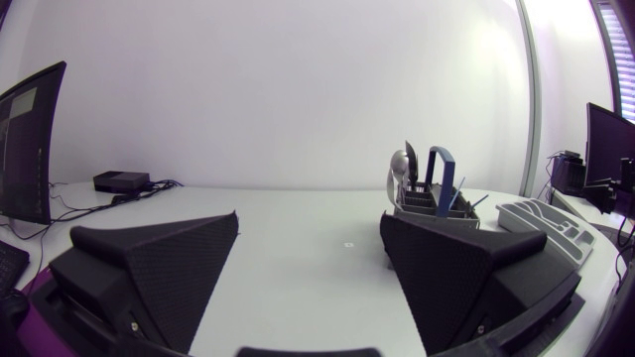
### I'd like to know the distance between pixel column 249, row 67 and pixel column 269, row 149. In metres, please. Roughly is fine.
0.30m.

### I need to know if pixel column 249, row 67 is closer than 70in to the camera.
Yes.

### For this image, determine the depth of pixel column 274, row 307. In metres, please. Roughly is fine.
0.26m.

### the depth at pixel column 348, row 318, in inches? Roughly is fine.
10in.

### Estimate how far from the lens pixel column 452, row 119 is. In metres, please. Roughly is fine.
0.84m.

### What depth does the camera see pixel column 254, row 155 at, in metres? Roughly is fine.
0.78m.

